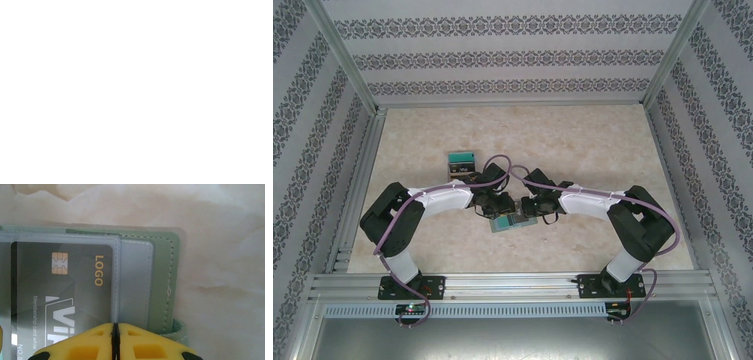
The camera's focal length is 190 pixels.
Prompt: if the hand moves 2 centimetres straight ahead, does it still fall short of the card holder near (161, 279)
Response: No

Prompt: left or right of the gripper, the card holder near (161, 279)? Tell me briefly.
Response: Right, no doubt.

